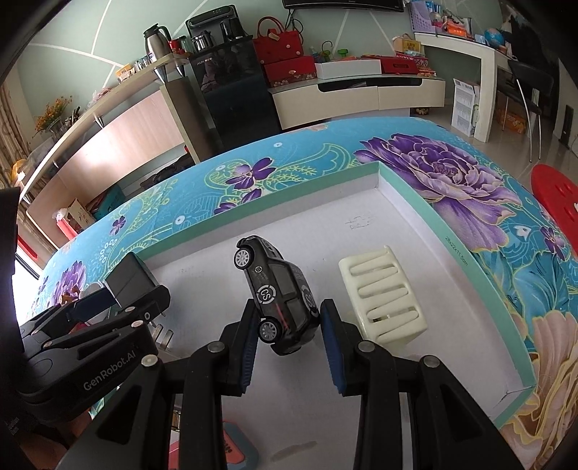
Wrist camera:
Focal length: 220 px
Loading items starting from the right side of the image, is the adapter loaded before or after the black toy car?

after

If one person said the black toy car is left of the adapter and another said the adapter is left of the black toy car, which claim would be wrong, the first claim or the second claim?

the first claim

